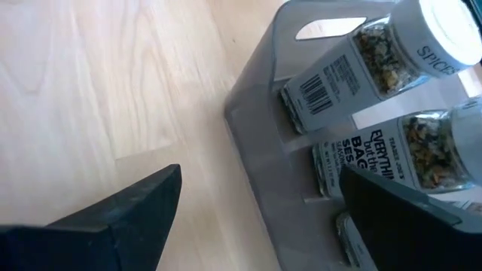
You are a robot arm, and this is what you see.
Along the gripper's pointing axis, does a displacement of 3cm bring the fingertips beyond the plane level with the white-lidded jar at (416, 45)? Yes.
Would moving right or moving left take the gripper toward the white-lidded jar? Right.
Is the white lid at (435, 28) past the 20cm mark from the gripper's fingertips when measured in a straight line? No.
